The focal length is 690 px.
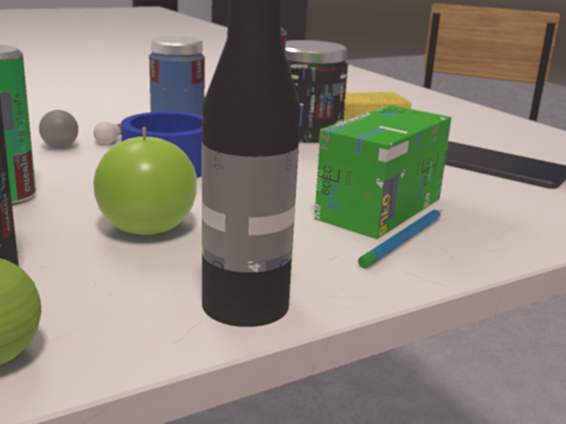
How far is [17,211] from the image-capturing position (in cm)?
59.5

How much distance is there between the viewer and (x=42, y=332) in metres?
0.424

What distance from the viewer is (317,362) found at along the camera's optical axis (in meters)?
0.443

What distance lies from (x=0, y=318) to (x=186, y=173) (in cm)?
21.2

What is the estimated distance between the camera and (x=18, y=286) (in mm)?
375

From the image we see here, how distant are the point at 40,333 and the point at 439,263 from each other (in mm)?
299

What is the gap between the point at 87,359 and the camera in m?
0.400

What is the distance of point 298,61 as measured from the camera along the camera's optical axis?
792 millimetres

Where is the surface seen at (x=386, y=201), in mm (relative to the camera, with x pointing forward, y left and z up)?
(571, -85, 8)

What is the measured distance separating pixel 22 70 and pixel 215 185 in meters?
0.267

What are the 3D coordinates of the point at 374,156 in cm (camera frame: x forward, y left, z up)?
(55.5, -7.4, 4.5)

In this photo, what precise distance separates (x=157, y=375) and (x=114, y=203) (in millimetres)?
179

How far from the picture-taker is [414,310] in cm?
47.5

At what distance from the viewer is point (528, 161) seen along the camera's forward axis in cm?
77.5

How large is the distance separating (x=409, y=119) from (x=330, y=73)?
0.199 m

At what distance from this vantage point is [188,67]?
2.672ft

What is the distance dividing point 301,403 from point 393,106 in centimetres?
116.6

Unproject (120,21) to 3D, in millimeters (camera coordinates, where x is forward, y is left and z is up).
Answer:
(1750, 415, 488)
